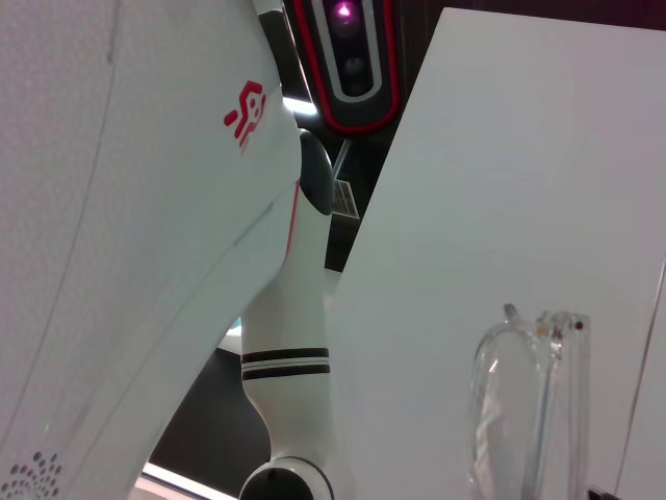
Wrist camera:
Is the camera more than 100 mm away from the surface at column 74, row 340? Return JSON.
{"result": true}
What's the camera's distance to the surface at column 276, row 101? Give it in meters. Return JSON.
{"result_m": 0.300}
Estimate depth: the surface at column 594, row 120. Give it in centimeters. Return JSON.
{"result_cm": 91.1}
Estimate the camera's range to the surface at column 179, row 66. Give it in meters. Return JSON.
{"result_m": 0.225}
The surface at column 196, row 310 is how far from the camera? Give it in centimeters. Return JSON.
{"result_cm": 32.0}
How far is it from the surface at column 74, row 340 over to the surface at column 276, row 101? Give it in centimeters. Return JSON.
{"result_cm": 14.2}
